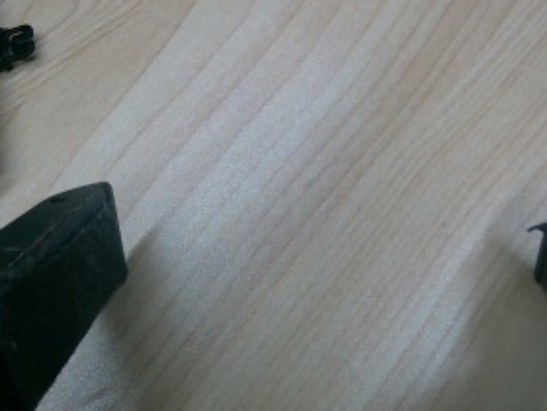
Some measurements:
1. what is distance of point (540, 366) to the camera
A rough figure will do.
Roughly 8 cm.
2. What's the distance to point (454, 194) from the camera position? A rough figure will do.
Roughly 10 cm.
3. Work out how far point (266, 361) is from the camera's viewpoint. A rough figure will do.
Roughly 9 cm.
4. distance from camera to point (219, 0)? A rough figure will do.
Roughly 13 cm.
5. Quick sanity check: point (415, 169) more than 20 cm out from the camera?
No.
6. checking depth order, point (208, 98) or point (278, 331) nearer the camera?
Point (278, 331).
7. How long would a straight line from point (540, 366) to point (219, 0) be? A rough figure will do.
Roughly 13 cm.
